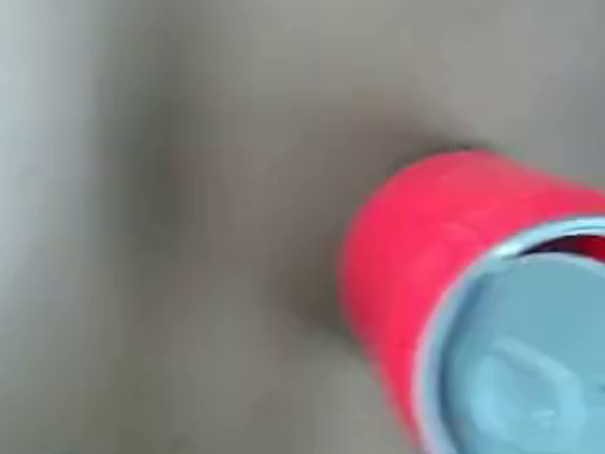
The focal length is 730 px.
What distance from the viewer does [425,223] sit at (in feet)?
1.380

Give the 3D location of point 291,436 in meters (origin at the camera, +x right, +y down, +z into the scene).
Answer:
(-0.009, 0.169, 0.586)

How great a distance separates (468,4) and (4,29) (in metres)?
0.329

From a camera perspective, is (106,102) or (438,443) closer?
(438,443)

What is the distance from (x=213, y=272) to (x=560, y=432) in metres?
0.283

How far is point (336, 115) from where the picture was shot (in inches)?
21.30

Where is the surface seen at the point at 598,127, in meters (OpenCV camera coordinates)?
(0.226, -0.076, 0.562)

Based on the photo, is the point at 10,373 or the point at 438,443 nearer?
the point at 438,443

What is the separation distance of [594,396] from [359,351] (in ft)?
0.788

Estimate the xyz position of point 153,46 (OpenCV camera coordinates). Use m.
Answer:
(-0.106, -0.128, 0.520)

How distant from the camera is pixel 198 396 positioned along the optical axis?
0.572 metres

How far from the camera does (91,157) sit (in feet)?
1.737

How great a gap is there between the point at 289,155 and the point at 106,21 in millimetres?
159

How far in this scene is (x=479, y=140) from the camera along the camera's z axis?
1.821 feet

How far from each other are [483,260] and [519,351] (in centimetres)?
5.3

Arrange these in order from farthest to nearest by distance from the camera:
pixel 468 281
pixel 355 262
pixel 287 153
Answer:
1. pixel 287 153
2. pixel 355 262
3. pixel 468 281

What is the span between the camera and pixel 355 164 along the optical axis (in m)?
0.549

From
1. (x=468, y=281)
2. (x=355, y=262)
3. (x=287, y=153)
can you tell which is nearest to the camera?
(x=468, y=281)

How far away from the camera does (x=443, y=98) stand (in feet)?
1.793

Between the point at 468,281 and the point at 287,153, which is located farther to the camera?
the point at 287,153

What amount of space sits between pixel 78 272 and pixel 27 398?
110 mm

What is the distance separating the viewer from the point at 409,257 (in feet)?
1.329

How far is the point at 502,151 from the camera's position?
55.8cm
